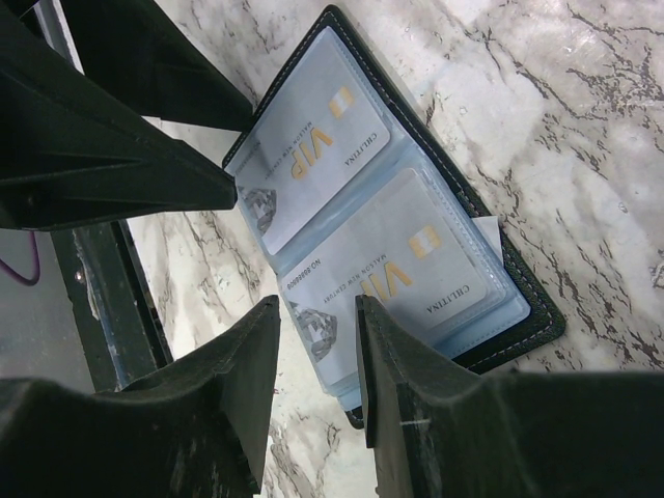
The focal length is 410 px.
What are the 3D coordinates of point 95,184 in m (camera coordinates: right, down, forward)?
(-0.091, -0.026, 0.153)

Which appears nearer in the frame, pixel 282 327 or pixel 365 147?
pixel 365 147

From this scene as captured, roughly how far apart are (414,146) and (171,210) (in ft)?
0.333

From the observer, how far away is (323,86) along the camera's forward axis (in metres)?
0.168

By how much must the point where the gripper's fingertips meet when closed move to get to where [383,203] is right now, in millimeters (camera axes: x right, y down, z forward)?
(24, -38, 7)

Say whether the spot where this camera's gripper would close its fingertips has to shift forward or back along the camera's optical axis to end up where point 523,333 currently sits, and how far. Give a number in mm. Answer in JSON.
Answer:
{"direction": "back", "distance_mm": 18}

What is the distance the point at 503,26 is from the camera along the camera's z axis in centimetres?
13.4

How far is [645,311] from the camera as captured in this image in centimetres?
11.6

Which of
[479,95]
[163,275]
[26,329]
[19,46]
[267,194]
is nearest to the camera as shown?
[19,46]

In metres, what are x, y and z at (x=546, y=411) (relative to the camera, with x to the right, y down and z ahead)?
(0.016, 0.012, 0.031)

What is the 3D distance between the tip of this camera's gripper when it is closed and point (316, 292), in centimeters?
3.2

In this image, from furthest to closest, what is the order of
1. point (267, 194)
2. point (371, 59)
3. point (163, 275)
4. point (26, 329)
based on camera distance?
1. point (26, 329)
2. point (163, 275)
3. point (267, 194)
4. point (371, 59)

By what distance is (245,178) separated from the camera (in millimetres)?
206

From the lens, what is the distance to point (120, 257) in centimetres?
33.6

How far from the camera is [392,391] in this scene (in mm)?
66

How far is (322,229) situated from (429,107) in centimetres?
6.5

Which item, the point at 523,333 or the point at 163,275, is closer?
the point at 523,333

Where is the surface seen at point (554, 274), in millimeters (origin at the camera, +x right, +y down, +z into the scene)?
(71, 7, 130)

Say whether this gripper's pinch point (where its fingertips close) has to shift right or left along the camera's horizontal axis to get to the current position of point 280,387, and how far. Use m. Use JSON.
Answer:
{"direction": "left", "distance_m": 0.024}

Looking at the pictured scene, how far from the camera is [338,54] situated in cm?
16.2

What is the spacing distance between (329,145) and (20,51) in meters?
0.103

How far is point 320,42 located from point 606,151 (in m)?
0.115

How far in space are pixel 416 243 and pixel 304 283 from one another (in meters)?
0.060

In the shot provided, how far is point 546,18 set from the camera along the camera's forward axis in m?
0.126

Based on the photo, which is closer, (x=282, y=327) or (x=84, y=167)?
(x=84, y=167)

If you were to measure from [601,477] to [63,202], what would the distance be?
18.1cm

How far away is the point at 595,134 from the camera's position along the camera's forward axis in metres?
0.120
